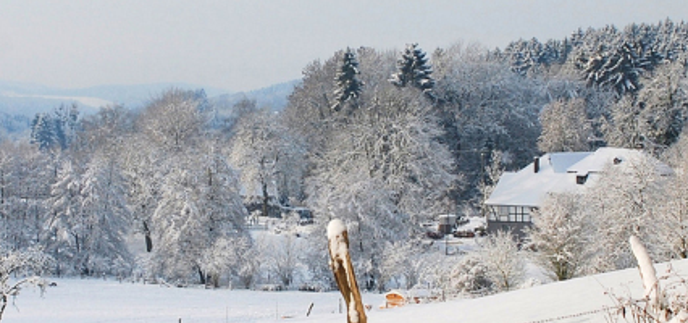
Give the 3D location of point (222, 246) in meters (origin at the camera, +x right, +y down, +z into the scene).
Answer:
(-6.95, 4.82, 46.84)

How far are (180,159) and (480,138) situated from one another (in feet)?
118

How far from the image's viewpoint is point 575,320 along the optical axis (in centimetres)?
1135

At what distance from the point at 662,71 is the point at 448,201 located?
1011 inches

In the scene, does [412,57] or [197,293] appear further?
[412,57]

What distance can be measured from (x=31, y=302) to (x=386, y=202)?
67.6 ft

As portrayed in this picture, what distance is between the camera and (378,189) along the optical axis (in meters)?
48.9

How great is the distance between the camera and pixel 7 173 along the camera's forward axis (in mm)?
53327

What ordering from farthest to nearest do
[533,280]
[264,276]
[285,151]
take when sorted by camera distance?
[285,151] > [264,276] > [533,280]

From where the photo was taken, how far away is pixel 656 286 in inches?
266

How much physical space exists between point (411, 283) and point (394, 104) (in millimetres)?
20572

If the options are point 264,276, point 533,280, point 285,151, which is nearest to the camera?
point 533,280

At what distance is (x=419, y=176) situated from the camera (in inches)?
2308

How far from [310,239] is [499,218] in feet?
66.3

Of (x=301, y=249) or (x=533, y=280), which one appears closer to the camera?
(x=533, y=280)

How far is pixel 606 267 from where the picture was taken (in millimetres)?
39976

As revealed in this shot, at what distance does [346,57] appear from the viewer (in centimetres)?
7182

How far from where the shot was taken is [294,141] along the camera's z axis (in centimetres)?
7354

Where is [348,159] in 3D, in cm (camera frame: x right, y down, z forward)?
(18, -10, 5844)

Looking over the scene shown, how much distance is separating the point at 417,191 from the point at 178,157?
1644cm

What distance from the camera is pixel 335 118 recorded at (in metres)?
69.9

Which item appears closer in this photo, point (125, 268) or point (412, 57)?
point (125, 268)

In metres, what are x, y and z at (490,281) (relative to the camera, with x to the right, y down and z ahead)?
(6.79, 5.68, 39.51)
